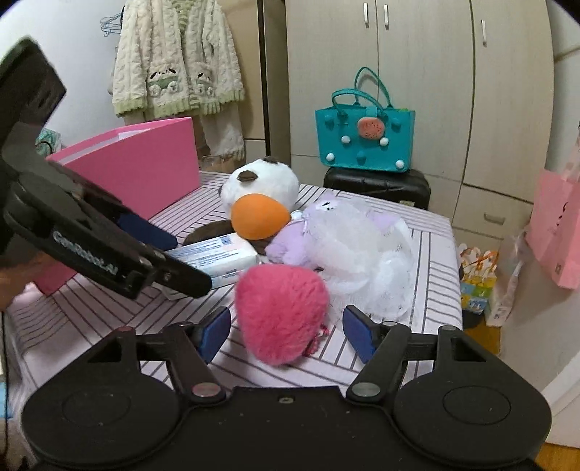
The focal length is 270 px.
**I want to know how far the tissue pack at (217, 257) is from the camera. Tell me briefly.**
Maybe 20.7 centimetres.

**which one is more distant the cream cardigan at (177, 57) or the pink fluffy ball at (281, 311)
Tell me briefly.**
I think the cream cardigan.

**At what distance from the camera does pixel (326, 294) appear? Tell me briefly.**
Maybe 14.3 centimetres.

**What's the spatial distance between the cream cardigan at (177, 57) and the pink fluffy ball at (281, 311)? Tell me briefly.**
I get 110.1 centimetres.

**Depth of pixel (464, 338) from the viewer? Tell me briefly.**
Close to 7.4 centimetres.

